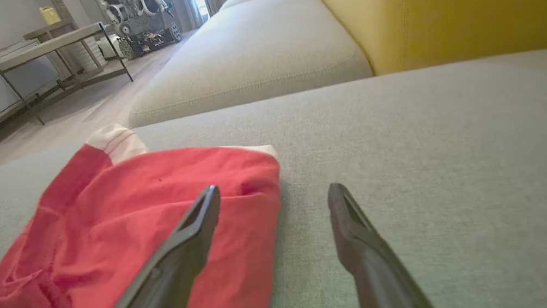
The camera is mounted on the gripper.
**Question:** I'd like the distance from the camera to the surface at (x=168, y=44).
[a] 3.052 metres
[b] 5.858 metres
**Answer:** [a] 3.052 metres

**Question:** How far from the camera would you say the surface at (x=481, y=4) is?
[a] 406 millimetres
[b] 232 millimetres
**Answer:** [a] 406 millimetres

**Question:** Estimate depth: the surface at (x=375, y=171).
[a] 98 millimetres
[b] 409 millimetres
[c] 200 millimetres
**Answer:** [c] 200 millimetres

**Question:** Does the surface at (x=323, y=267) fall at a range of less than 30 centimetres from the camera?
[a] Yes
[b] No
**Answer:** [a] Yes

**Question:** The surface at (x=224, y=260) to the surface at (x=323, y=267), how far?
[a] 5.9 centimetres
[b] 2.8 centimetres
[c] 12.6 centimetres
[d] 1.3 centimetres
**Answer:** [a] 5.9 centimetres

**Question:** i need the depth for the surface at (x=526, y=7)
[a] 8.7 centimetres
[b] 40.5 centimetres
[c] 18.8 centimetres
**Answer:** [b] 40.5 centimetres

